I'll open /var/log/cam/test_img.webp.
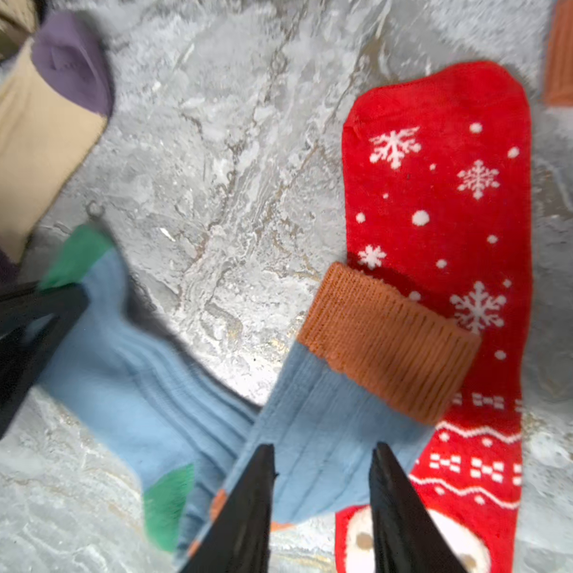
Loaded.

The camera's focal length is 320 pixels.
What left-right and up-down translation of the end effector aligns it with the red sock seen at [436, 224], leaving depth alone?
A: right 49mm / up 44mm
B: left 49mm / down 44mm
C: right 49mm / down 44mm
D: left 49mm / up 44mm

A: right 49mm / up 44mm

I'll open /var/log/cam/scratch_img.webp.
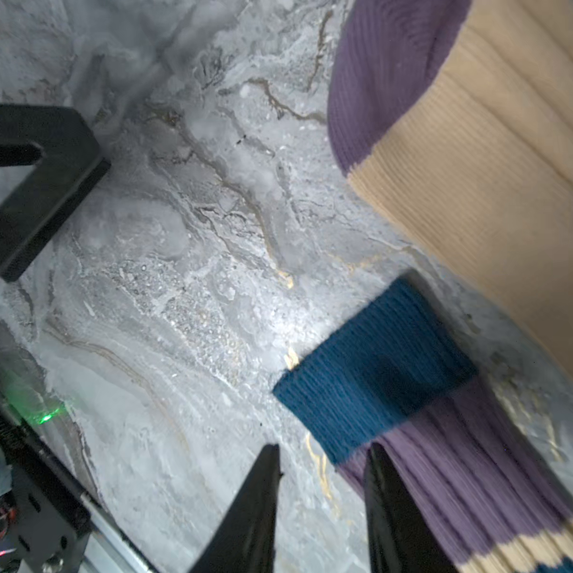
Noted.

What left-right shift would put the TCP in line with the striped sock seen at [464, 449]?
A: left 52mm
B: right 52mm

B: right 52mm

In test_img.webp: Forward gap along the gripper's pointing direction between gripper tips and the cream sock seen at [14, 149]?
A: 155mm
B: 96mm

A: 155mm

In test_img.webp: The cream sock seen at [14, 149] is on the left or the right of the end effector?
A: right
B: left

B: left

